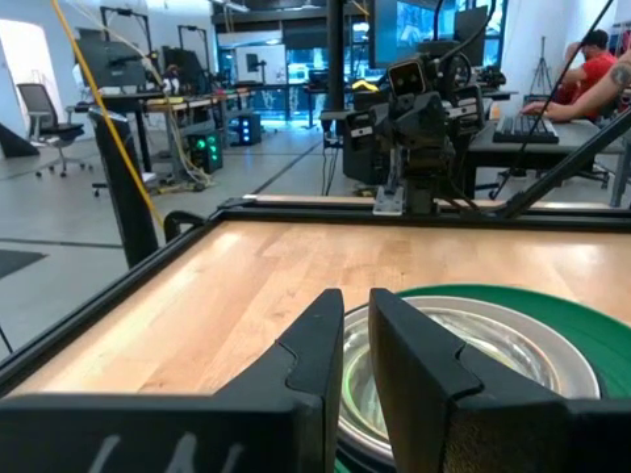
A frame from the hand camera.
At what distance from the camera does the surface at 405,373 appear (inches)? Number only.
3.0
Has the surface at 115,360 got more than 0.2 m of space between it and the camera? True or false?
true
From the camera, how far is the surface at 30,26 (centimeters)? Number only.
521.5
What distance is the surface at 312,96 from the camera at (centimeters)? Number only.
497.1
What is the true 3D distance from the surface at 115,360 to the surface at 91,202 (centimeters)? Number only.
409.3
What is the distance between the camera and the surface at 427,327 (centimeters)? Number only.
8.2
